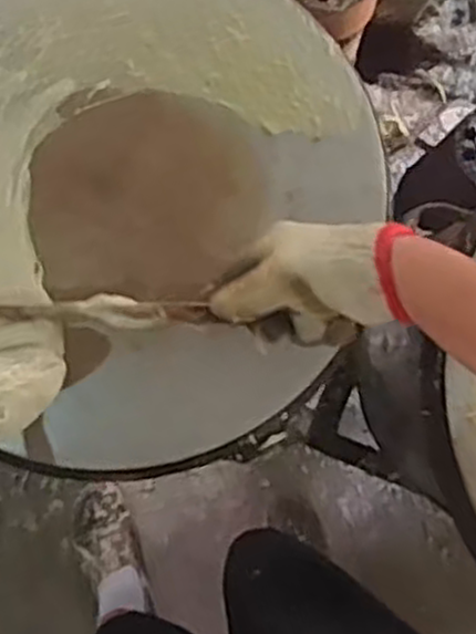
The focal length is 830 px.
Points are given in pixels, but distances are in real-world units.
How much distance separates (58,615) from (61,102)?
1.024m

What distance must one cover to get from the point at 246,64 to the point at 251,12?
0.043m

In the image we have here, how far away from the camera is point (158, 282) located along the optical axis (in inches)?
23.37

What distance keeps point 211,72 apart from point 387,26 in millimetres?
458

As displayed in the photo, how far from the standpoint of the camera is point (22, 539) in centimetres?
138.6

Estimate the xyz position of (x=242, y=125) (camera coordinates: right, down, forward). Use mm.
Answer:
(4, -143, 606)

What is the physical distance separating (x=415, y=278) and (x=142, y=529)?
99.1cm

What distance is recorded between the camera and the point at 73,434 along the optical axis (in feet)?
1.929

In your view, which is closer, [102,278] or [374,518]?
[102,278]

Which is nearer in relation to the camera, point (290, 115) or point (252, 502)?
point (290, 115)

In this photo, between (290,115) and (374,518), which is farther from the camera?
(374,518)

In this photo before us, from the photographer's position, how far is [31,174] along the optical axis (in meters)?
0.593

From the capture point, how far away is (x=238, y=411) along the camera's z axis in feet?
1.979

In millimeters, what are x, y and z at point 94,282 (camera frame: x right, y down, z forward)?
(-101, -26, 591)

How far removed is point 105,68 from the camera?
23.62 inches

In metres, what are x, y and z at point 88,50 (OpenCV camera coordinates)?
(-0.113, -0.200, 0.601)

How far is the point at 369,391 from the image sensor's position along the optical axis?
108.9 centimetres

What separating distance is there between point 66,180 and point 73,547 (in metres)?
0.869

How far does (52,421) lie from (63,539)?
2.748ft

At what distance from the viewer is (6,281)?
0.586 m

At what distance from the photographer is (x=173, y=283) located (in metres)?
0.595
